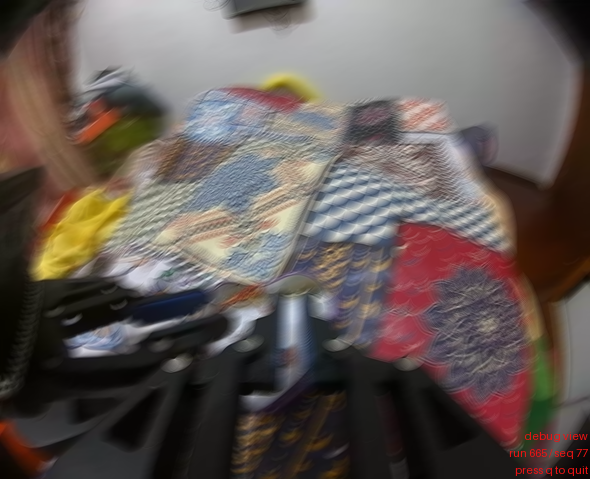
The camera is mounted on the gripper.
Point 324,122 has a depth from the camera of 21 in.
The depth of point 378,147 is 17 in.
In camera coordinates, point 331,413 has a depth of 4 in.
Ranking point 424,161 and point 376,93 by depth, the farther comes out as point 376,93.
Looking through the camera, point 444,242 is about 7 in away.
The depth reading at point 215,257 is 9 in.
